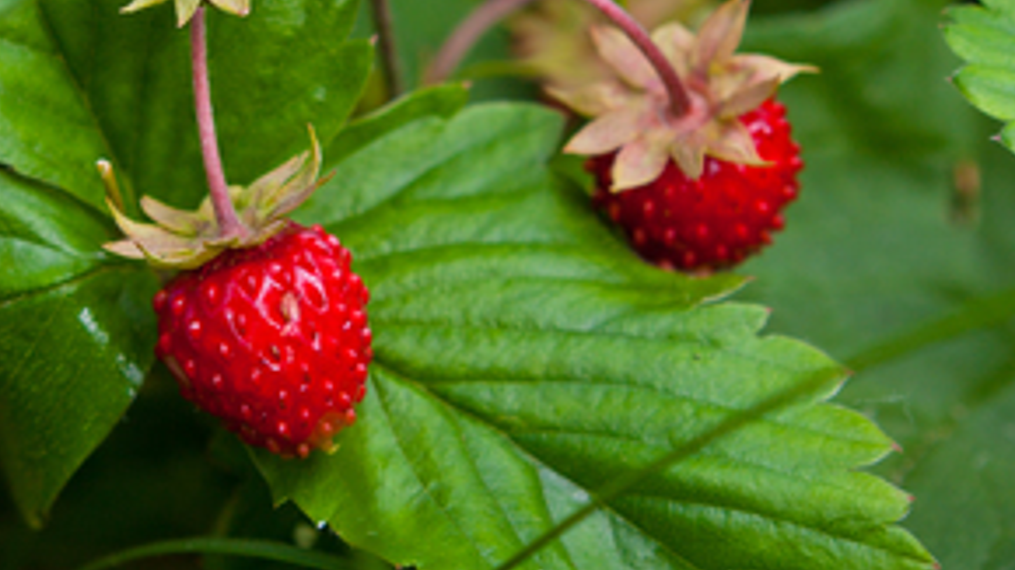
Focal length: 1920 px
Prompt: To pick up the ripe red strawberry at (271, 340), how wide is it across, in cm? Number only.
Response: 1.3

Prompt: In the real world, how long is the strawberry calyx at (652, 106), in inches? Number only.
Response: 0.7

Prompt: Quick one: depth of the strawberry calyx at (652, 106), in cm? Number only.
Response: 13.0

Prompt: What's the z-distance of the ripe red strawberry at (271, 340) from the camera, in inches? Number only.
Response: 4.4

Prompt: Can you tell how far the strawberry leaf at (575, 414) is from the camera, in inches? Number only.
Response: 4.8

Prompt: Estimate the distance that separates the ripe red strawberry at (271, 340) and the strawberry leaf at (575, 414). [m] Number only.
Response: 0.022

